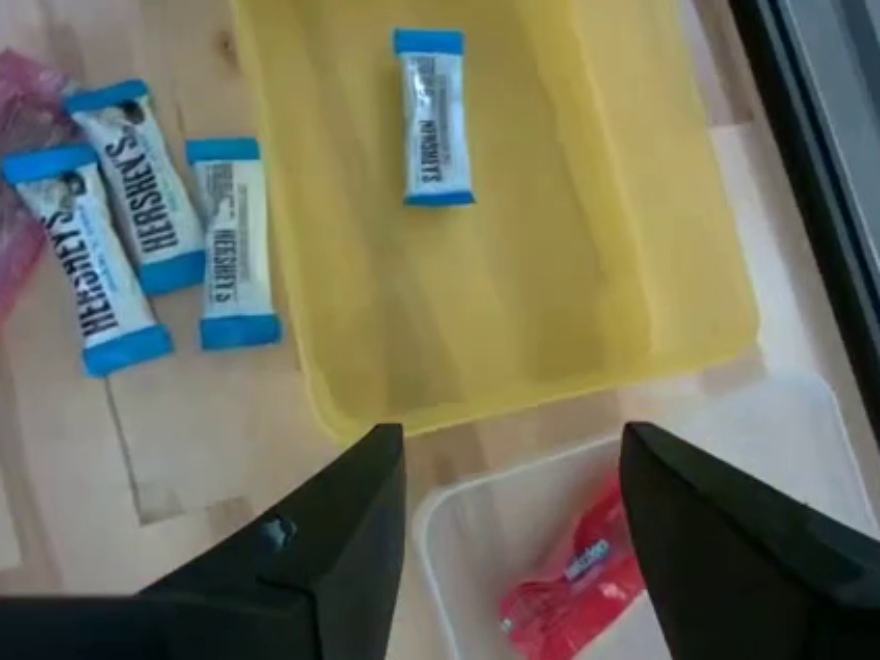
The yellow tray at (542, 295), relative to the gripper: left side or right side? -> Right
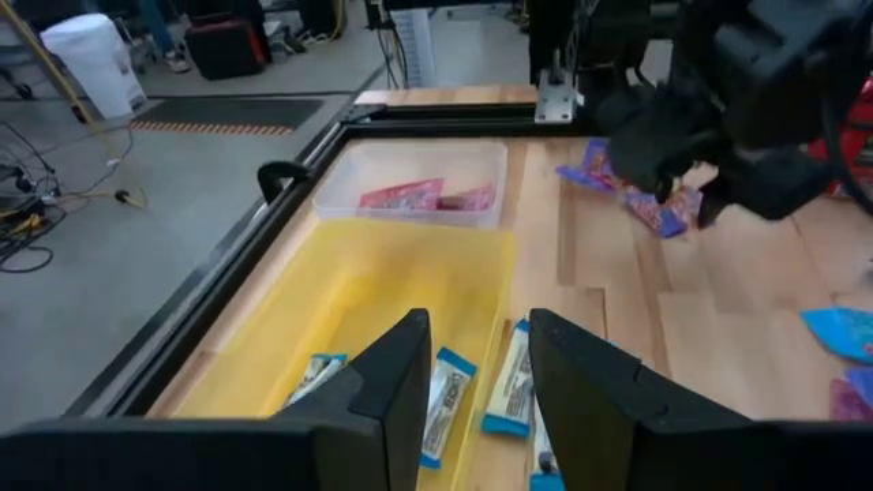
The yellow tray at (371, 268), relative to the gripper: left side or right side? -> Left
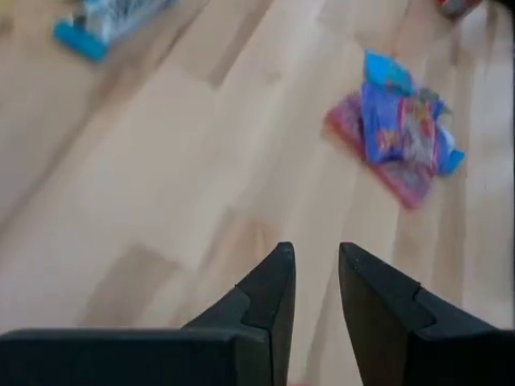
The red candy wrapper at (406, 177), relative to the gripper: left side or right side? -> Right
